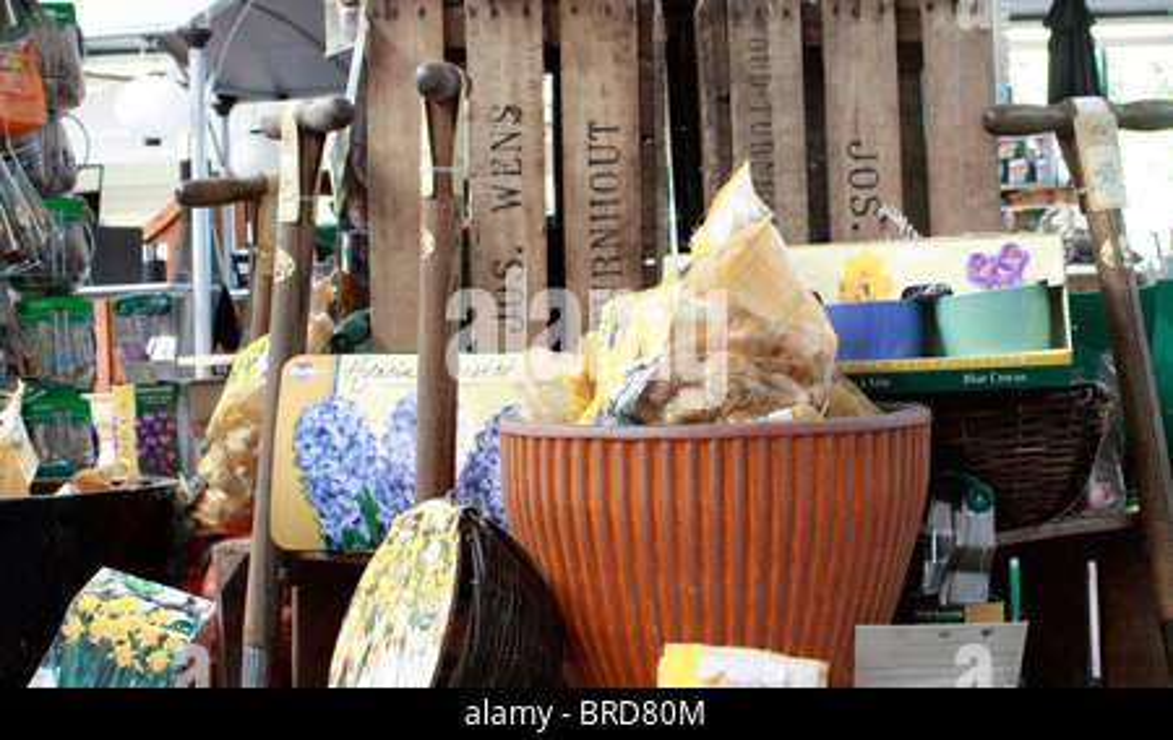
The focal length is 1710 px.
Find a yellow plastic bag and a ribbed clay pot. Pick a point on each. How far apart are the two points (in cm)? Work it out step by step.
Yellow plastic bag: pixel (715, 332), depth ≈ 156.6 cm
Ribbed clay pot: pixel (720, 532), depth ≈ 153.9 cm
Difference in the image plane ≈ 18.1 cm
Depth difference = 156.6 − 153.9 = 2.7 cm
Total distance = √(difference in the image plane² + depth difference²) = √(18.1² + 2.7²) = 18.3 cm
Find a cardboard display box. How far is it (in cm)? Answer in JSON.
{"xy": [957, 280], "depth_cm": 187.5}
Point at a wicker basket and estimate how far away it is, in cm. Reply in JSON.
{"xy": [1023, 446], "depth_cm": 180.0}
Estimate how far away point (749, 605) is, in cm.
156.0
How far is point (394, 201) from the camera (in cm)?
221.6
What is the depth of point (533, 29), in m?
2.21
